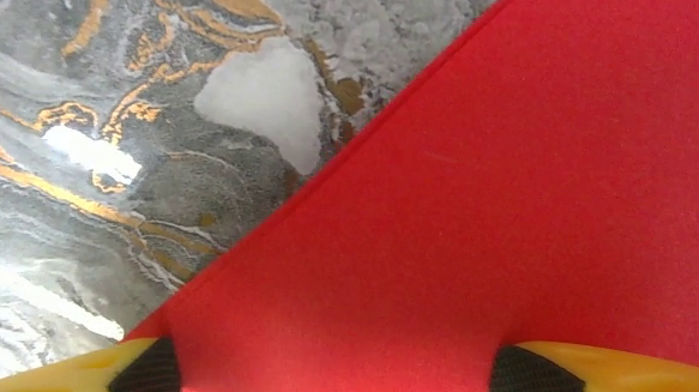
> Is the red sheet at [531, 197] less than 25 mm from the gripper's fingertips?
no
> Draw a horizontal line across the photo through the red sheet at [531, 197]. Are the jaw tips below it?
yes
